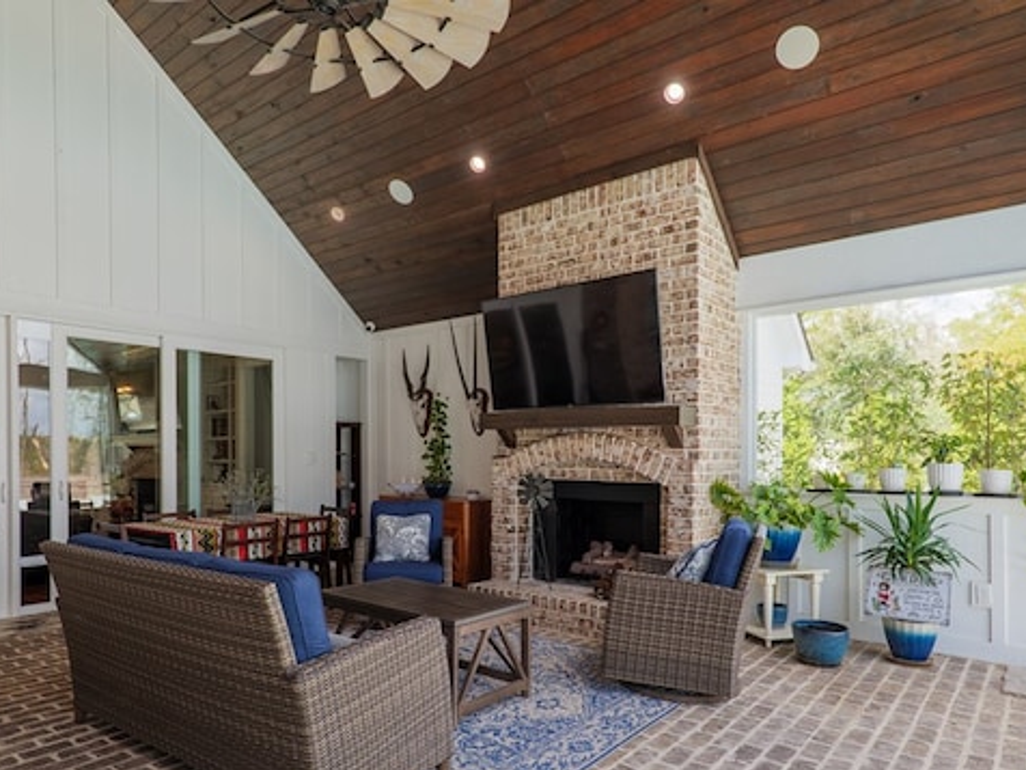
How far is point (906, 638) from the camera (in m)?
4.246
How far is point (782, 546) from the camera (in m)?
4.805
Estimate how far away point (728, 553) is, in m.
3.691
